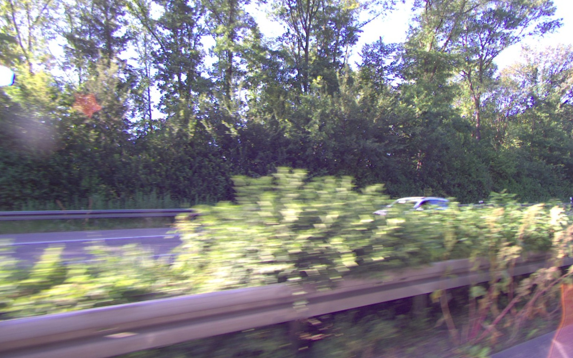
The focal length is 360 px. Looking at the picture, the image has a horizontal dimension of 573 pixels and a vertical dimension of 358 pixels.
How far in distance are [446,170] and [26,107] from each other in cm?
2858

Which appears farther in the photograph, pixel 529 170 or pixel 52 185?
pixel 529 170

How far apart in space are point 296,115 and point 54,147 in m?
13.3

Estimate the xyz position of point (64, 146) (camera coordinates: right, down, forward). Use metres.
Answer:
(-10.06, -1.40, 16.25)

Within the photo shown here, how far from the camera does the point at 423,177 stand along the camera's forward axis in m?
28.7

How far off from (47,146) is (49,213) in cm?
345

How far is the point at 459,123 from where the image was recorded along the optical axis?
3280cm

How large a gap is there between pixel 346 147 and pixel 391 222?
20.9m

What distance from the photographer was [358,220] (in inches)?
114

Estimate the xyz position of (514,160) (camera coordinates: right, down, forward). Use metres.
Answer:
(22.59, -1.71, 36.83)

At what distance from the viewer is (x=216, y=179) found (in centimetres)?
1946

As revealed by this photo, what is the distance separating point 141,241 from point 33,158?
26.6ft

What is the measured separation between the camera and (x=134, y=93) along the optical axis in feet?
65.8

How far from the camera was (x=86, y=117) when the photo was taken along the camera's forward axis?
1668 centimetres

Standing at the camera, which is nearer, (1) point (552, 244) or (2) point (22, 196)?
(1) point (552, 244)

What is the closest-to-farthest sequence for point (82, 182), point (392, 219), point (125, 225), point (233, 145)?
point (392, 219) < point (125, 225) < point (82, 182) < point (233, 145)

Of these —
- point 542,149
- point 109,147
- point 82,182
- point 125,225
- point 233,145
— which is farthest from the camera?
point 542,149

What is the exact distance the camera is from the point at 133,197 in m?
16.7

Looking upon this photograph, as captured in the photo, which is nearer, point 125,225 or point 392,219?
point 392,219

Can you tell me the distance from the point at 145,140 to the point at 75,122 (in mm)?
3716

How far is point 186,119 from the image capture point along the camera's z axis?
20.8 meters

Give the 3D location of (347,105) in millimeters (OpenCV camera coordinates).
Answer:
(4103, -4757, 24713)

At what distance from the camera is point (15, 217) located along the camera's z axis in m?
13.6
